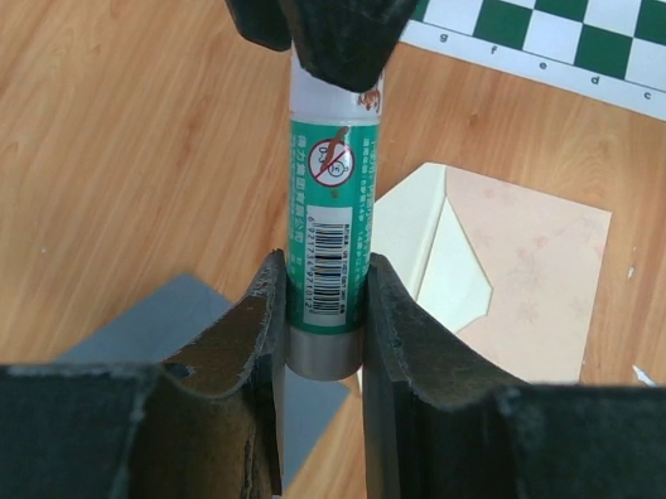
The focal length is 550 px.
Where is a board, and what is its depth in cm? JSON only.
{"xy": [638, 0], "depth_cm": 40.2}
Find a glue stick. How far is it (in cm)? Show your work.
Position in the image: (334, 114)
Edge pixels: (289, 217), (371, 221)
Size in pixels = √((371 - 289)² + (221 - 217)²) = 82 px
Actual size ≈ 1.7 cm
Distance = focal length × actual size / size in pixels = 550 × 1.7 / 82 = 11.4 cm
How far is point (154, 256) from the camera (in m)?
0.352
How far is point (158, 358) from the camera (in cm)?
33.5
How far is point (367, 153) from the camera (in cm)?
11.2
